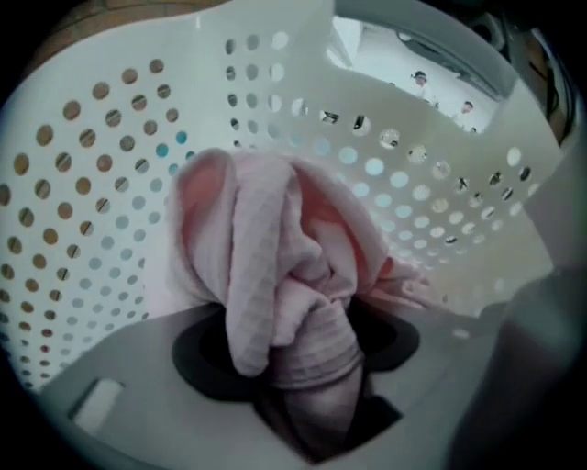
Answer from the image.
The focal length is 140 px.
Input: Range to the point at (226, 292)? Answer in centimeters. Return JSON.
Output: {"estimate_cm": 7.9}
